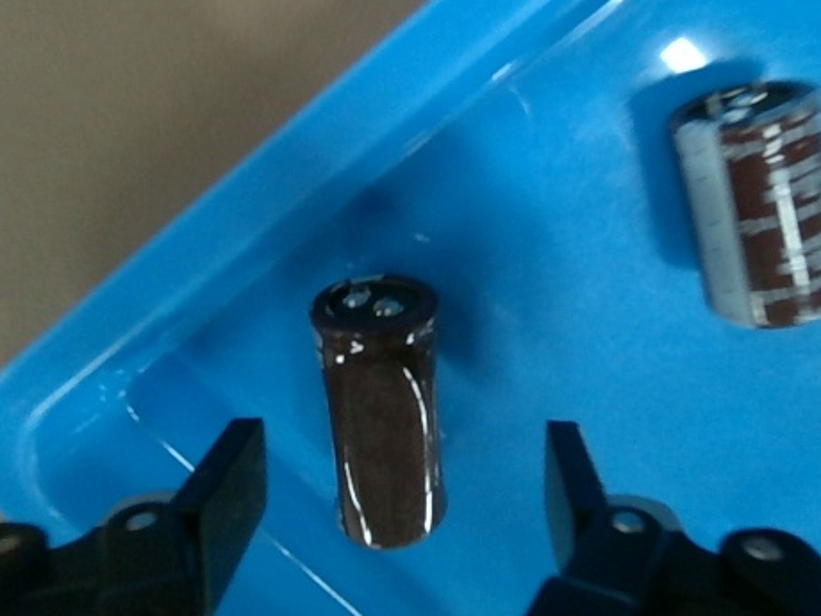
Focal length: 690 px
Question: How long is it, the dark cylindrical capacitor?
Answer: around 6.6 centimetres

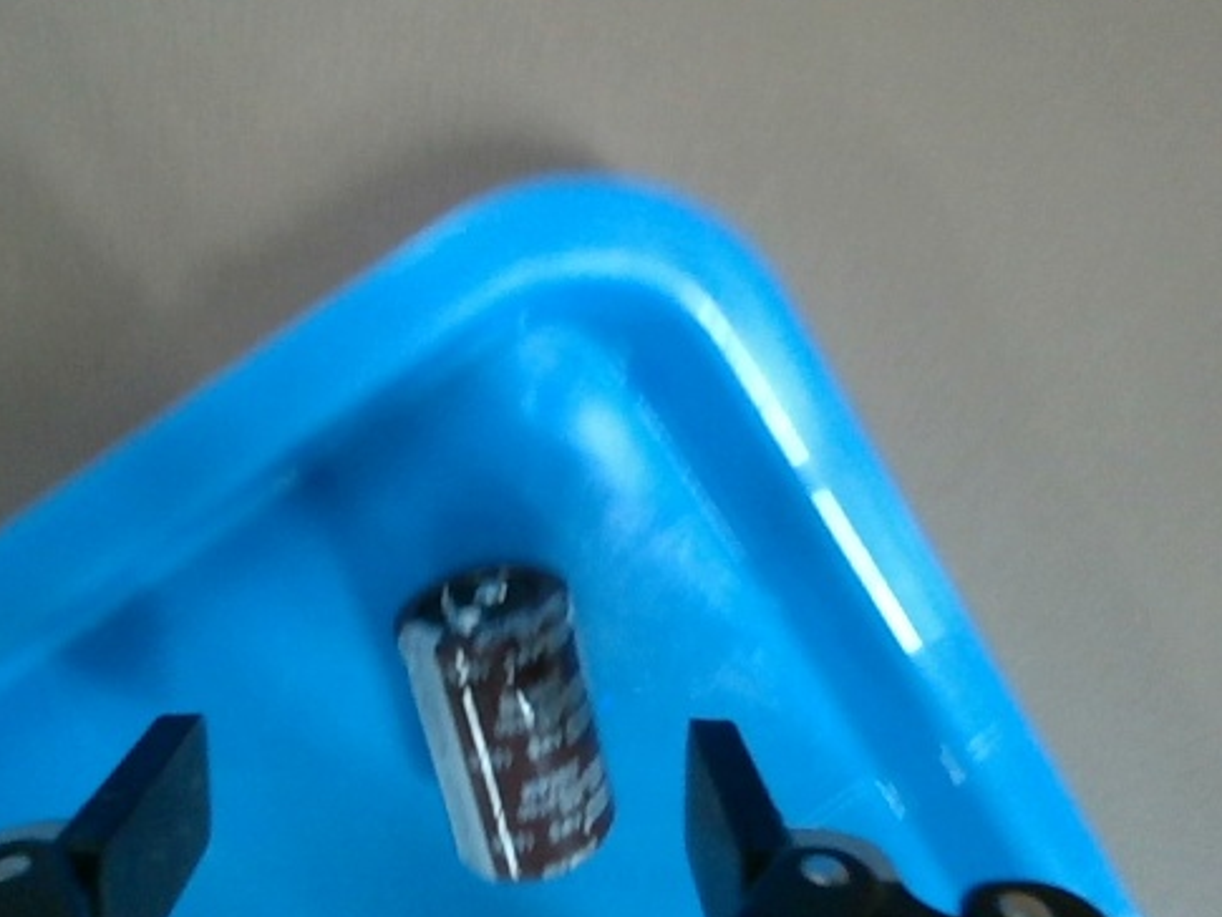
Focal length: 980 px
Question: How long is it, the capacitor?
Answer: around 5.3 centimetres

